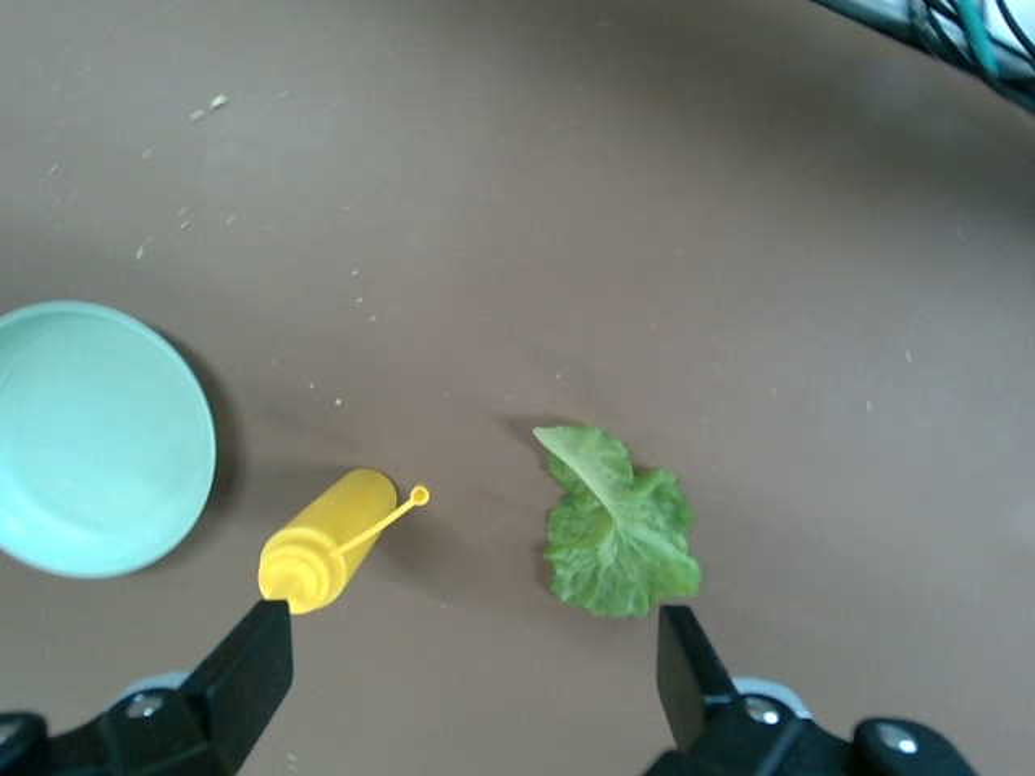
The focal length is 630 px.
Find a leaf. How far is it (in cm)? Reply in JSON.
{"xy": [620, 558], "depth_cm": 46.0}
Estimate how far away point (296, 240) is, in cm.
45.1
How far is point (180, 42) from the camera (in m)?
0.435
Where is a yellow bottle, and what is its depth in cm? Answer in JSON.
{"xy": [311, 558], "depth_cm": 32.5}
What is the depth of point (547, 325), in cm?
45.8
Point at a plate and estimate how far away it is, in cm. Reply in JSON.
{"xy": [105, 416], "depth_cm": 46.2}
